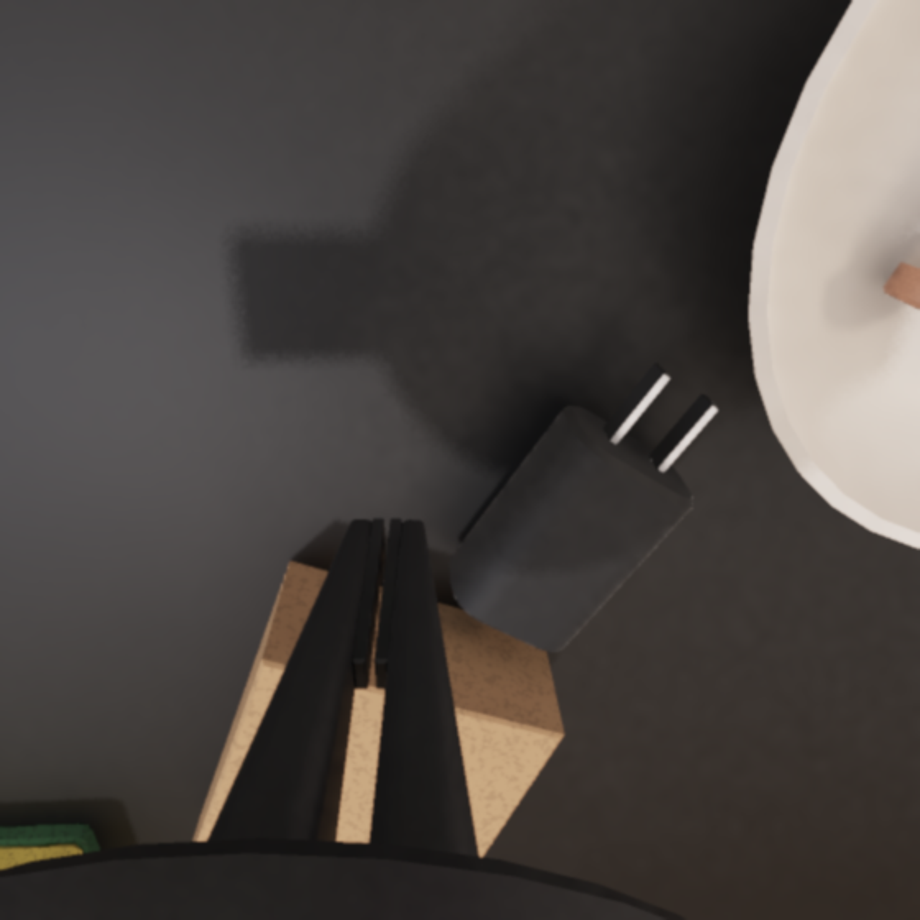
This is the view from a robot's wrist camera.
Question: How far forward must the end effector still travel before its fingertips draw even with the plug @ (575, 521) in m? No need to be exact.
Answer: 0.01 meters along the approach axis.

Question: Distance the end effector must still advance to draw even with the spot at pixel (316, 503) in m? No need to be exact.
Answer: Around 0.03 meters forward.

Question: What lateral offset do the fingertips have to make up to be aligned with the spot at pixel (316, 503) in m? No need to be exact.
Answer: Approximately 0.02 meters to the left.

Question: Tell me the gap between the fingertips and the spot at pixel (421, 68). Use m. No need to be exact.
Answer: 0.08 meters away.

Question: To get my fingers lined up with the plug @ (575, 521), which way and how far do I move sideways in m? No need to be exact.
Answer: Looks like 0.04 meters to the right.

